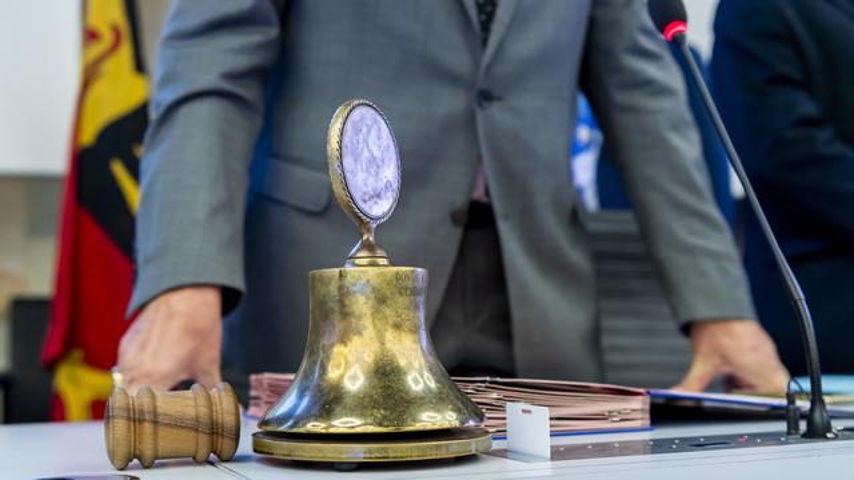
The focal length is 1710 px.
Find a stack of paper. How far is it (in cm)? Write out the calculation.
Location: (497, 394)
Edges: (252, 386), (649, 410)
Size in pixels = √((649 - 252)² + (410 - 386)²) = 398 px
True size ≈ 33.4 cm
Depth = focal length · true size / size in pixels = 1710 · 33.4 / 398 = 143.5 cm
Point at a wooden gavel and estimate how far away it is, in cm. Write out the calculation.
Location: (171, 424)
Edges: (104, 430), (239, 420)
Size in pixels = √((239 - 104)² + (430 - 420)²) = 135 px
True size ≈ 9.5 cm
Depth = focal length · true size / size in pixels = 1710 · 9.5 / 135 = 120.3 cm
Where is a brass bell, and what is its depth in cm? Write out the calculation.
Location: (370, 335)
Edges: (359, 100), (375, 460)
Size in pixels = √((375 - 359)² + (460 - 100)²) = 360 px
True size ≈ 25.8 cm
Depth = focal length · true size / size in pixels = 1710 · 25.8 / 360 = 122.5 cm
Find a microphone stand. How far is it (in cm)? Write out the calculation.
Location: (785, 270)
Edges: (681, 34), (833, 438)
Size in pixels = √((833 - 681)² + (438 - 34)²) = 432 px
True size ≈ 36.1 cm
Depth = focal length · true size / size in pixels = 1710 · 36.1 / 432 = 142.9 cm
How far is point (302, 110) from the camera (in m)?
1.96
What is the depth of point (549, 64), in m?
2.01
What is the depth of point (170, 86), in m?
1.81
